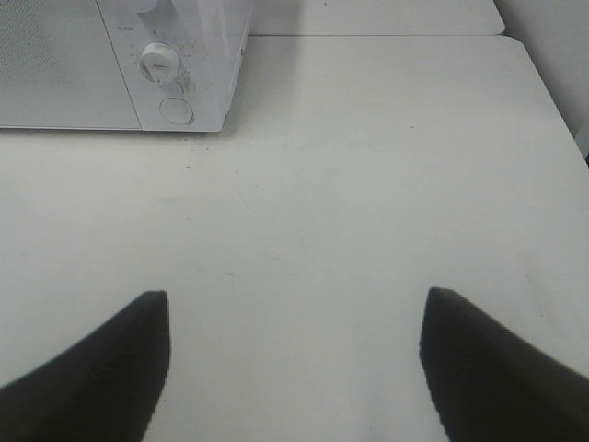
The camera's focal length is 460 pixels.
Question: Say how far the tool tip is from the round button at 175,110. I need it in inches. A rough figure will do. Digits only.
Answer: 17

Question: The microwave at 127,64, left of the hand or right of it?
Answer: left

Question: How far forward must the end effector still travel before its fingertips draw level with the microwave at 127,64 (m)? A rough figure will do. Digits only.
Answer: 0.39

